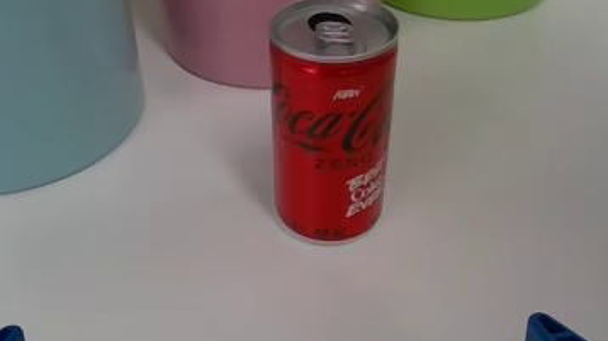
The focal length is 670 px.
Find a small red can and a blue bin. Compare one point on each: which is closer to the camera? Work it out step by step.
Small red can: pixel (332, 77), depth ≈ 25.2 cm
Blue bin: pixel (4, 21), depth ≈ 28.8 cm
Comparison: 25.2 < 28.8
Closer: small red can
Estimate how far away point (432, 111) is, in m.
0.390
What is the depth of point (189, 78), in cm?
42.8
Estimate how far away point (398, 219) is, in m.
0.319
